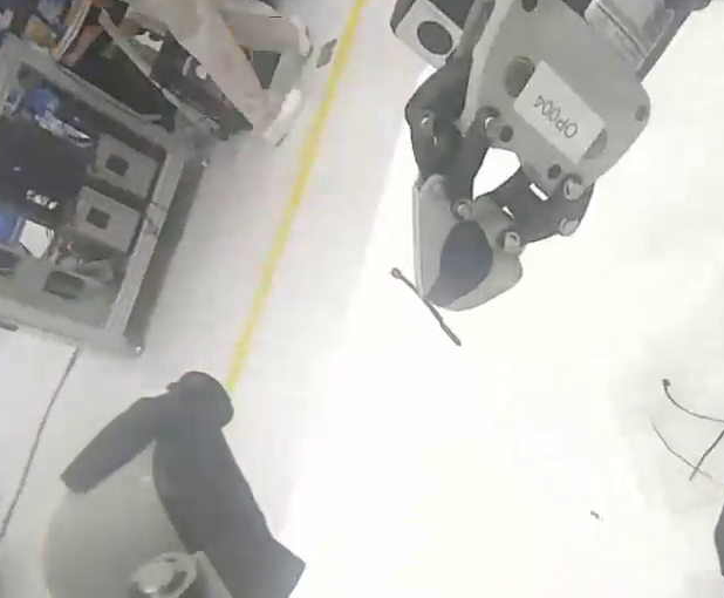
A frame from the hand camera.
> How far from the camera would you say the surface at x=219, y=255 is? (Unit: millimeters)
2975
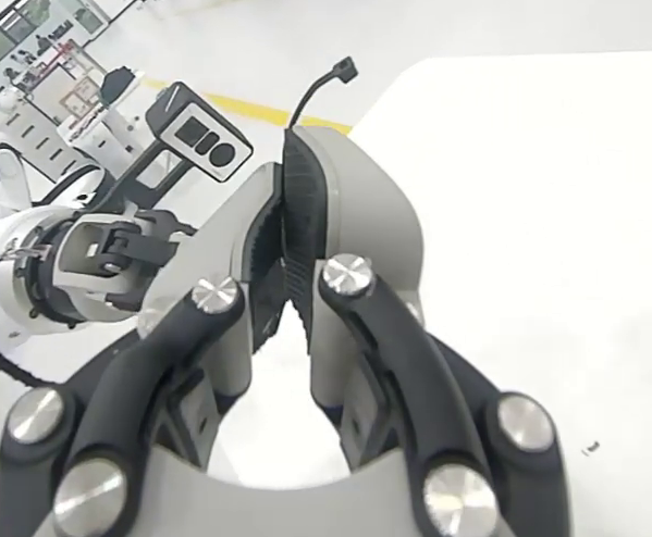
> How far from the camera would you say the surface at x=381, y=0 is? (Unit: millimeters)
2578
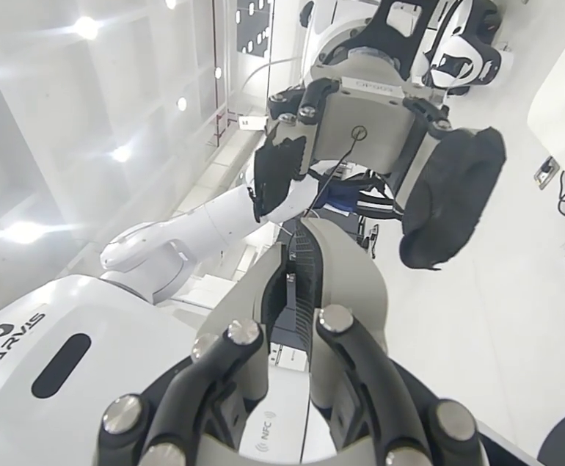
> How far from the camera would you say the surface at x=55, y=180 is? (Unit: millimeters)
4689
